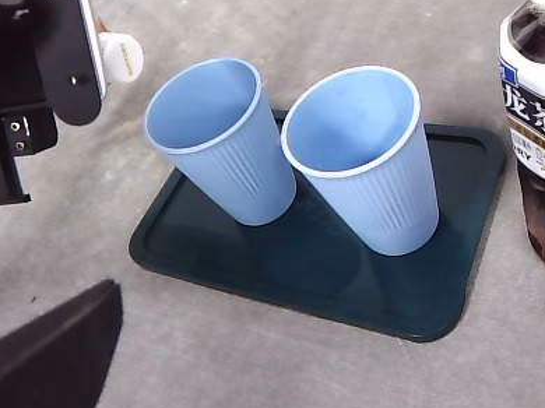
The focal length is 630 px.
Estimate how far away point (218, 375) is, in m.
0.407
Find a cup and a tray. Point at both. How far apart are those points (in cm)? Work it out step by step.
Cup: pixel (207, 119), depth ≈ 45.4 cm
Tray: pixel (303, 263), depth ≈ 43.4 cm
Difference in the image plane ≈ 12.3 cm
Depth difference = 45.4 - 43.4 = 2.0 cm
Distance = √(difference in the image plane² + depth difference²) = √(12.3² + 2.0²) = 12.5 cm
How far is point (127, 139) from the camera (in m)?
0.588
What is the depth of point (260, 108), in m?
0.404
